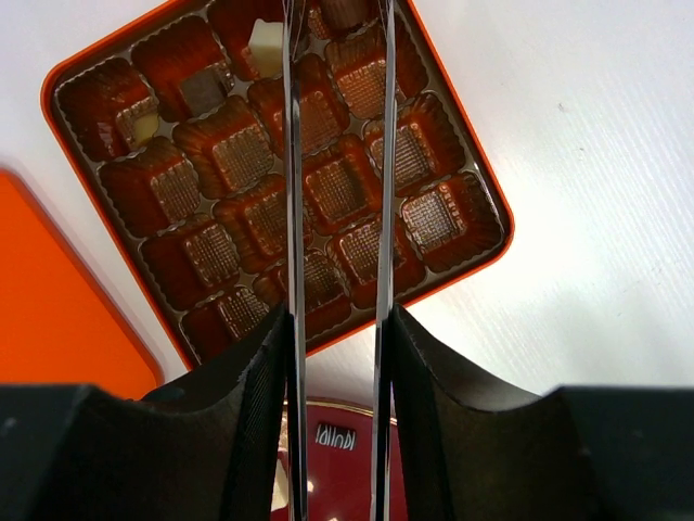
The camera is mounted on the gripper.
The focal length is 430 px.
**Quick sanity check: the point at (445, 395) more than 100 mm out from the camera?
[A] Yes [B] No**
[B]

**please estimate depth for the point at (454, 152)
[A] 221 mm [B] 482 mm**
[A]

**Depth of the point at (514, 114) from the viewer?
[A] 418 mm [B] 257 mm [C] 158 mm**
[B]

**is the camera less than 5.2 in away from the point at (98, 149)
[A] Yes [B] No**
[B]

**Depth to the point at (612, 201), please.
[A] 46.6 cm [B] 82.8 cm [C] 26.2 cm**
[C]

